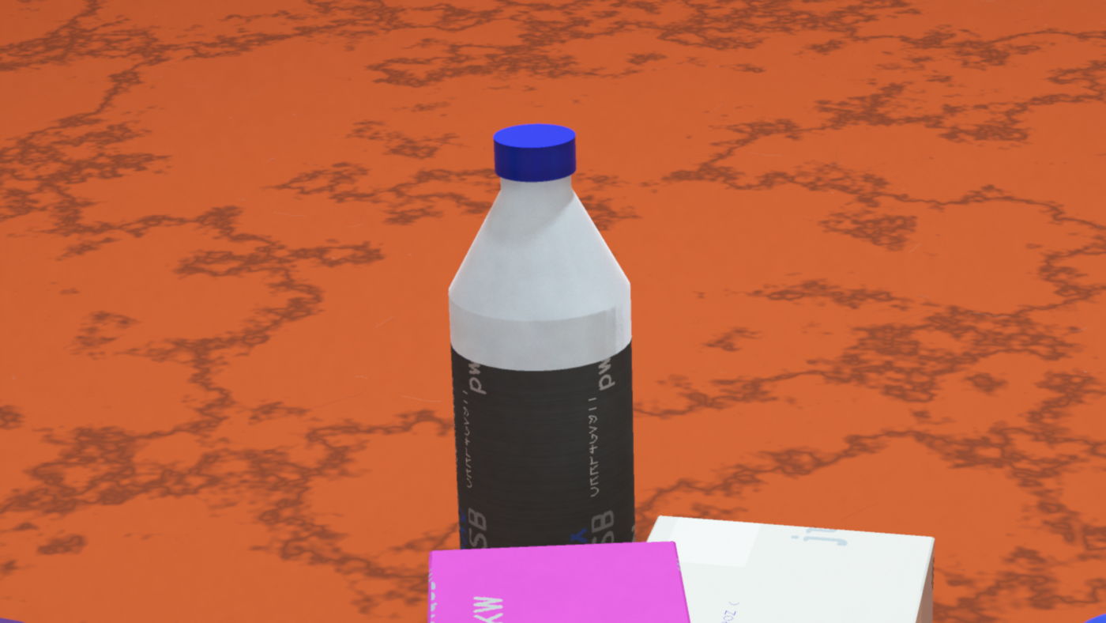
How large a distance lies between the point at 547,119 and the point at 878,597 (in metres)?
0.82

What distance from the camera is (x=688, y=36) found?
1.82 m

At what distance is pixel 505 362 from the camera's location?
2.994ft

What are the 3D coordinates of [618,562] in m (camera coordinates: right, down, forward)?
(0.017, 0.066, 0.659)

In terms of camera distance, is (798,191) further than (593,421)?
Yes

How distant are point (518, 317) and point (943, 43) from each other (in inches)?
37.02

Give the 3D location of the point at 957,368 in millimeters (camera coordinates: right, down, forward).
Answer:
(195, 28, 1209)

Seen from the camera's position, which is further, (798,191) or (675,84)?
(675,84)

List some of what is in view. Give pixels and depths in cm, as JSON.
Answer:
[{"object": "bottle", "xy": [541, 362], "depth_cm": 91.0}]

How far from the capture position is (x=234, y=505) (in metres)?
1.09

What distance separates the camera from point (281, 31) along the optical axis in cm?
186.5

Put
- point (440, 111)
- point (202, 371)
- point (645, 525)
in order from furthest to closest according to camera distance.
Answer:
point (440, 111), point (202, 371), point (645, 525)

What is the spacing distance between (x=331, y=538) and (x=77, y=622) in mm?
117

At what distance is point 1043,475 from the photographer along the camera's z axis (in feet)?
3.58

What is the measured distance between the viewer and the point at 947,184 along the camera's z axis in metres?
1.48

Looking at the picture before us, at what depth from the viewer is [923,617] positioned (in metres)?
0.87

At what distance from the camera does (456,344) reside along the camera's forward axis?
93.0 cm

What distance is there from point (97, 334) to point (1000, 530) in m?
0.49
